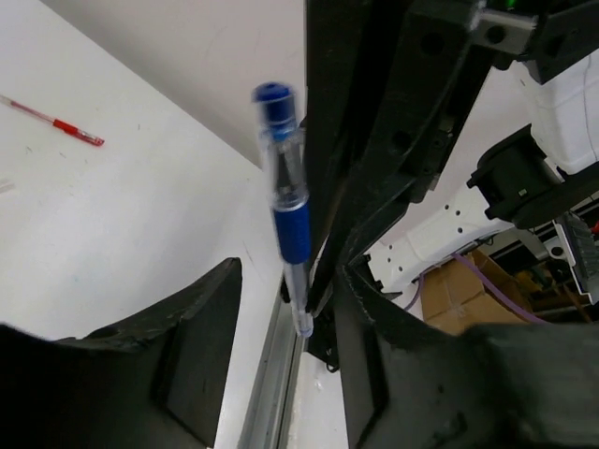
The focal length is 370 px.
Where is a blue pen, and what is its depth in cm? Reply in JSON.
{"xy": [279, 136], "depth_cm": 8.5}
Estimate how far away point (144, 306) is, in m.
0.448
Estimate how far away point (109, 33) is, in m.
0.694
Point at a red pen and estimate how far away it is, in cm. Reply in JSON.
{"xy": [71, 130], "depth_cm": 51.0}
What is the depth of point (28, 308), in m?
0.368
